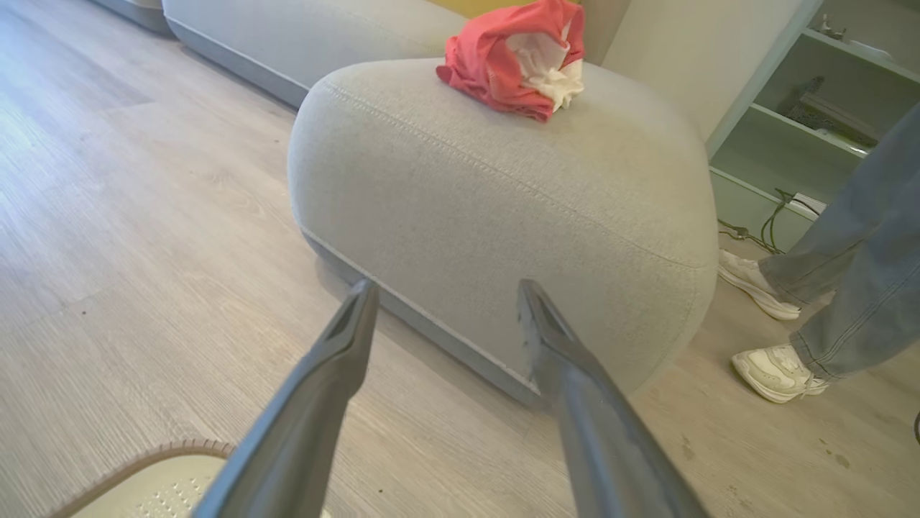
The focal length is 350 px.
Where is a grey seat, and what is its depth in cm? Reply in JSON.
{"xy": [503, 209], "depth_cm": 37.1}
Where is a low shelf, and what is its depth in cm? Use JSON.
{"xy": [812, 137], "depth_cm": 120.3}
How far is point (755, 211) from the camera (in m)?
1.399
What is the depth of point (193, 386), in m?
0.448
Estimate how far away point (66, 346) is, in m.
0.439
